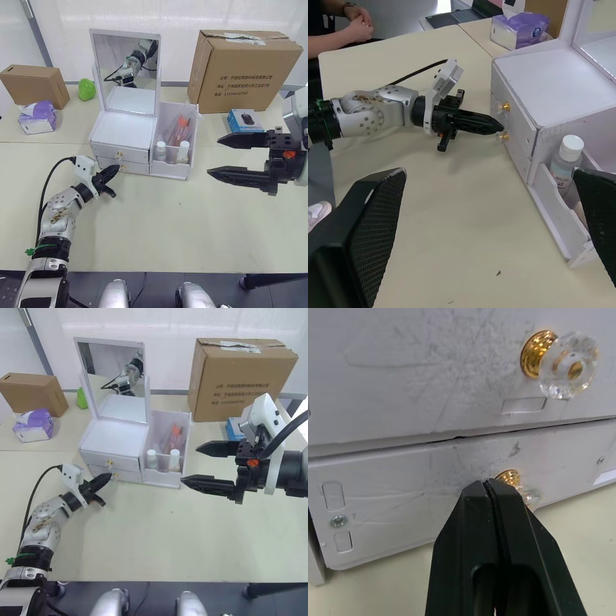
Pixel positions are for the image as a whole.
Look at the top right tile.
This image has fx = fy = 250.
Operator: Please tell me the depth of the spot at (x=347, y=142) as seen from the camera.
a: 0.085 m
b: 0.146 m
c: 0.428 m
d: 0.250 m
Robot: c
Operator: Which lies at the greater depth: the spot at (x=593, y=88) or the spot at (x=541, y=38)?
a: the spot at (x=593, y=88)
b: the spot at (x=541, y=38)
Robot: b
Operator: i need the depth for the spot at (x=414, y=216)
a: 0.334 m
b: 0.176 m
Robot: a
